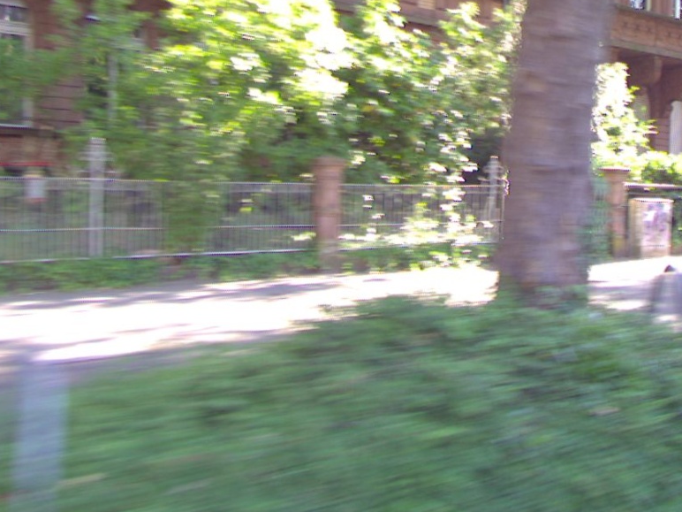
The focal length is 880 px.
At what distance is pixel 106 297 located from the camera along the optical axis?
909cm

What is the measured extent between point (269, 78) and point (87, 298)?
16.3 feet

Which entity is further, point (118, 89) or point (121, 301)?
point (118, 89)

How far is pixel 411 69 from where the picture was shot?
12.7 m

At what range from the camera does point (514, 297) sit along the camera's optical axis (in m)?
4.55

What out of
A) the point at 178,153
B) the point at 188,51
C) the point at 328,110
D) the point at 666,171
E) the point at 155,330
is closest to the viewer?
the point at 155,330

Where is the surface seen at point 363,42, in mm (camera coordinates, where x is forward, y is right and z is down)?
(13046, 346, -3094)

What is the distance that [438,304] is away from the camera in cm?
465

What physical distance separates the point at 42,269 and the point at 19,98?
401 centimetres

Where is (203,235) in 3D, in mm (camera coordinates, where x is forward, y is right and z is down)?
(10461, -1569, -236)

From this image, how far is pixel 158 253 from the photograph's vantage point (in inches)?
404

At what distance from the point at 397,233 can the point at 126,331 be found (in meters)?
6.31

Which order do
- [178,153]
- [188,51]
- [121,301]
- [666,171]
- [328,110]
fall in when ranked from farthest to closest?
[666,171]
[328,110]
[188,51]
[178,153]
[121,301]

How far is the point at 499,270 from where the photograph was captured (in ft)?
15.8

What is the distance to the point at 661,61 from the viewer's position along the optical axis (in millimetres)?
22416

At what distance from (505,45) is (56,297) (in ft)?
47.9

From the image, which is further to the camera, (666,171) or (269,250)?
(666,171)

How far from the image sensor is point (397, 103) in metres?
12.3

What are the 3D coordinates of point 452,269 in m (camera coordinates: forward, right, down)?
(5.41, 0.70, 0.08)

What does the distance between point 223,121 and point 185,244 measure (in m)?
1.49

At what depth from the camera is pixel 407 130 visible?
12350 millimetres

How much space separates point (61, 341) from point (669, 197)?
11.2m
